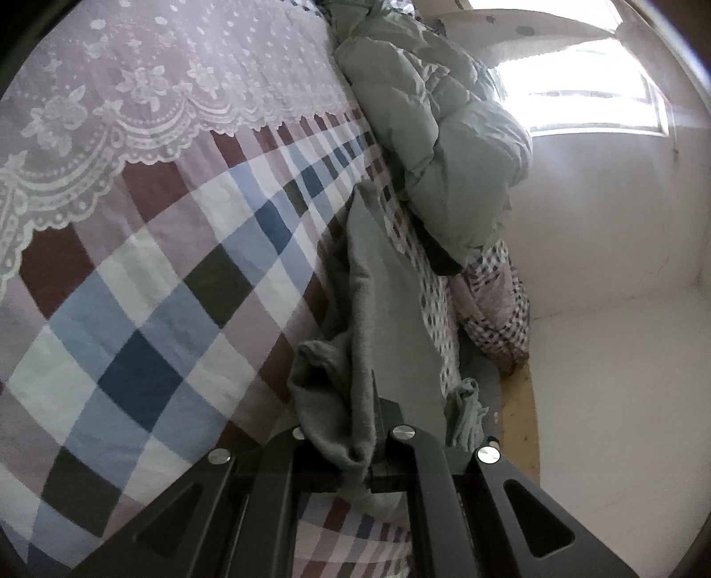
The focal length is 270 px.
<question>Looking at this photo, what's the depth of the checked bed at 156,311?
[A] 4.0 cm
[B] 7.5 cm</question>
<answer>[B]</answer>
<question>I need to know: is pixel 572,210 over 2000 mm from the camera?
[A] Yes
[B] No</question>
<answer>[B]</answer>
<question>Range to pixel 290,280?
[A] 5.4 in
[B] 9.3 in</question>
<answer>[A]</answer>
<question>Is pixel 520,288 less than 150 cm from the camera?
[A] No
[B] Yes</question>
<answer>[B]</answer>
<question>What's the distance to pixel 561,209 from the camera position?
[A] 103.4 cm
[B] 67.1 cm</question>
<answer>[A]</answer>
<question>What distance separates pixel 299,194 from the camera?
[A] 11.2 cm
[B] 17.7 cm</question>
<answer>[B]</answer>
